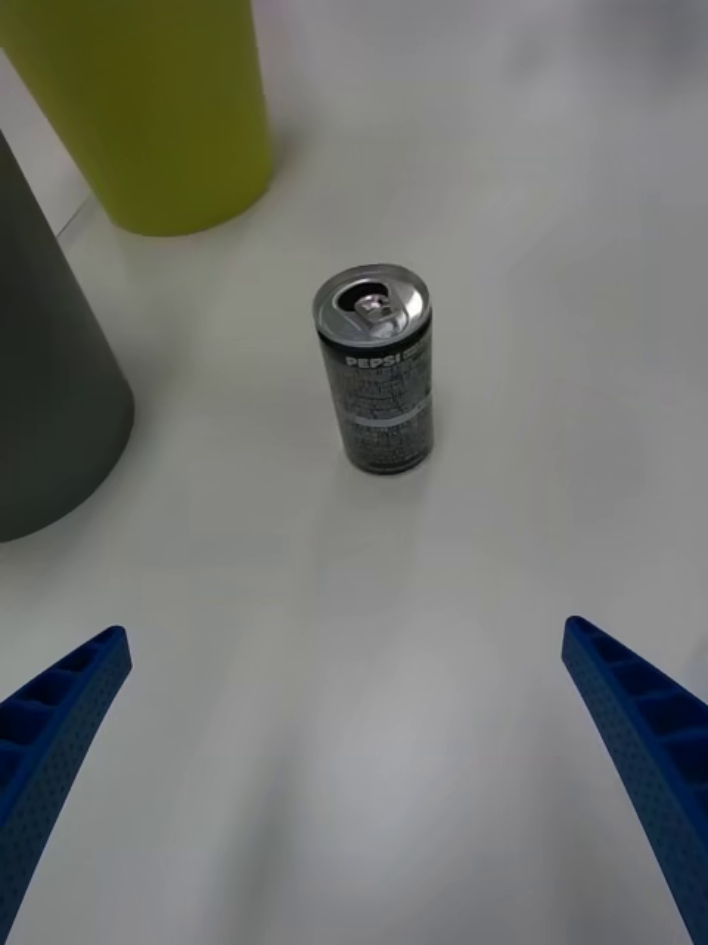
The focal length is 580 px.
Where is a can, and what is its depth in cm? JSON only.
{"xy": [376, 368], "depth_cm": 25.1}
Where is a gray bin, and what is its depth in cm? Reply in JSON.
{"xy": [44, 383], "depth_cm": 28.3}
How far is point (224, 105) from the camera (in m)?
0.42
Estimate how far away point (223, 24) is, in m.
0.38
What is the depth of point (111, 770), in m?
0.26
